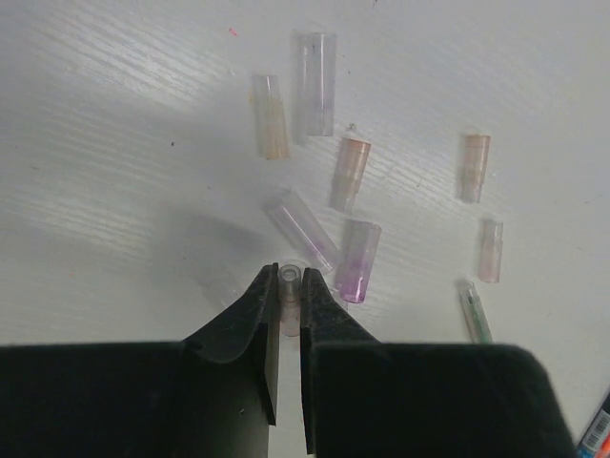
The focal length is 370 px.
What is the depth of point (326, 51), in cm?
15.3
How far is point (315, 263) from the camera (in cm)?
18.0
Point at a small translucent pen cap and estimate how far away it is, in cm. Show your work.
Position in the image: (268, 99)
Endpoints: (264, 75), (275, 158)
Size in pixels = sqrt((275 - 264)^2 + (158 - 75)^2) = 84 px
Actual size: about 3.4 cm
Depth = focal length * actual size / size in pixels = 370 * 3.4 / 84 = 15.0 cm
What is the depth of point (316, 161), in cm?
16.6
